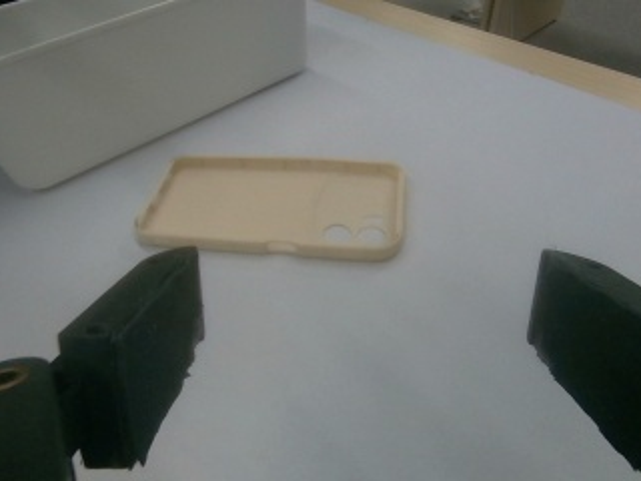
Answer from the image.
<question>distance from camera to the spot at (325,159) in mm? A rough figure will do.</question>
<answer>307</answer>
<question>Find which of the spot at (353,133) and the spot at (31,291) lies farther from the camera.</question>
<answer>spot at (353,133)</answer>
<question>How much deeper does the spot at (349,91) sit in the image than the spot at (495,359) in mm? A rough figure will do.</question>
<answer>175</answer>
